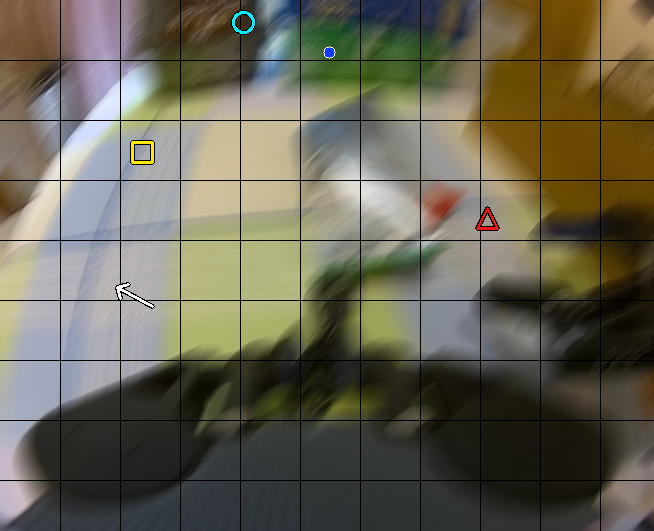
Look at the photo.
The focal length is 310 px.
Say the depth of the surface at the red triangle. ~25 cm
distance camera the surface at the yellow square ~27 cm
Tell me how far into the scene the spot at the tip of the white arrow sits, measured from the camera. ~18 cm
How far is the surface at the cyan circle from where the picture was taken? ~29 cm
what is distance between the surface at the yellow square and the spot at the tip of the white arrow ~17 cm
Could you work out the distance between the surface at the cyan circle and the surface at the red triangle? ~37 cm
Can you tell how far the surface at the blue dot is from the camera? ~34 cm
